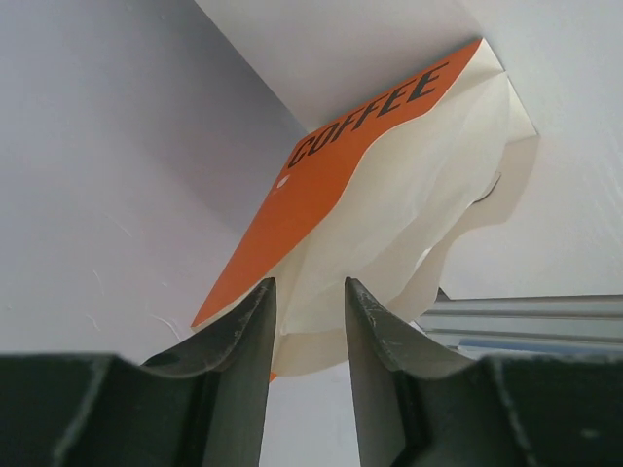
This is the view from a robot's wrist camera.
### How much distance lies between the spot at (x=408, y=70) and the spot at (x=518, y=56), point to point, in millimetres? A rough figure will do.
46

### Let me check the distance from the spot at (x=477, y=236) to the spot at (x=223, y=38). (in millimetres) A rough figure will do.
209

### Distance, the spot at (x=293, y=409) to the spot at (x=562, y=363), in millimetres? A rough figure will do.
261

